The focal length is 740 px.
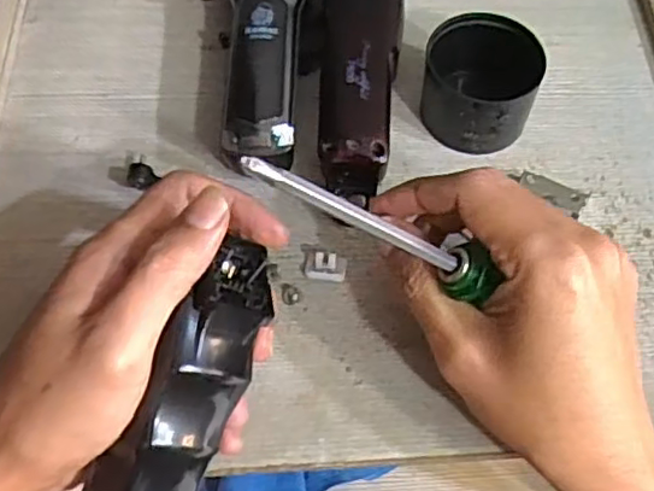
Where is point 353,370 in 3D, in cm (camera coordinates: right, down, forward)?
(1.3, 5.8, 34.0)

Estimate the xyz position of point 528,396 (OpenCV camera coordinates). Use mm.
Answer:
(75, 57, 270)

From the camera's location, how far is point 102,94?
42.0 cm

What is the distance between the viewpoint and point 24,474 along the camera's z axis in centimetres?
26.5

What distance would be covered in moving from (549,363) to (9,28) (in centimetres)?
35.0

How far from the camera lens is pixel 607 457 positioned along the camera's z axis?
0.873 ft

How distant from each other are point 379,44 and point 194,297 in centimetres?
17.5

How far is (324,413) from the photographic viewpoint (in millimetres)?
330

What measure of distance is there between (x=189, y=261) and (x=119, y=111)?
172 millimetres

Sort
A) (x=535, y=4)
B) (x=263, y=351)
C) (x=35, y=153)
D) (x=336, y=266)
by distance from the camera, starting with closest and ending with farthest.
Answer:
(x=263, y=351) → (x=336, y=266) → (x=35, y=153) → (x=535, y=4)

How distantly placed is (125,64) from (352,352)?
21.5cm

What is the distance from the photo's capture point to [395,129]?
0.405 metres

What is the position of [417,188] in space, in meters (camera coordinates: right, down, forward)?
(0.037, -0.023, 0.298)

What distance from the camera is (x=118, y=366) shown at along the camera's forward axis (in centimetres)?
25.8

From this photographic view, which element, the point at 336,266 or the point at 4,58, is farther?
the point at 4,58

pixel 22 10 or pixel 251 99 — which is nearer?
pixel 251 99

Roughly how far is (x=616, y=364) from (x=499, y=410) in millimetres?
48

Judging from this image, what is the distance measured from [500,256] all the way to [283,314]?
0.407 feet

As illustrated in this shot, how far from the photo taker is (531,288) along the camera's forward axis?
26.0 cm

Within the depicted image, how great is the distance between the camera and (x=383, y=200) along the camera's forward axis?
1.019ft

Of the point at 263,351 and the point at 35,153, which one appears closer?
the point at 263,351

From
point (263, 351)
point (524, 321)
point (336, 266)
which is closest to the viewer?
point (524, 321)

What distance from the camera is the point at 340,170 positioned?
0.369 meters
